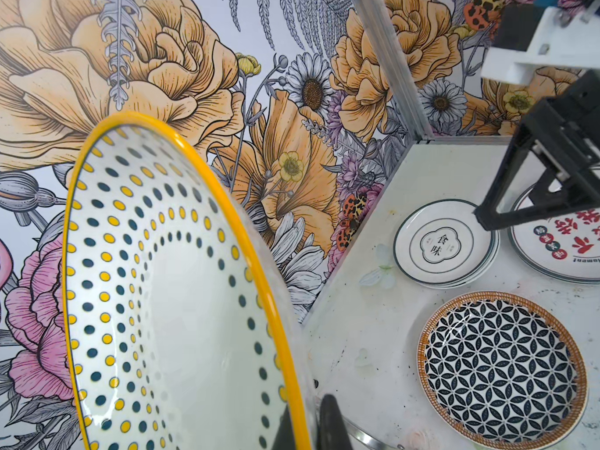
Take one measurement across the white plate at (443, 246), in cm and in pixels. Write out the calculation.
Real size ≈ 17.1 cm
Opposite edges: (416, 210), (469, 277)
Size in pixels = √((469 - 416)² + (277 - 210)²) = 85 px
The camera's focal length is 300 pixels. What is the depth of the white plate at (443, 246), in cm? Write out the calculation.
Depth = focal length × real size / size in pixels = 300 × 17.1 / 85 = 60.4 cm
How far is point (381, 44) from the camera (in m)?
0.67
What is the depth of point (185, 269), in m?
0.16
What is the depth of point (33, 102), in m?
0.37
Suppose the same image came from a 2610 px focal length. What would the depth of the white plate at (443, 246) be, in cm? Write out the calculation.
Depth = focal length × real size / size in pixels = 2610 × 17.1 / 85 = 525.1 cm
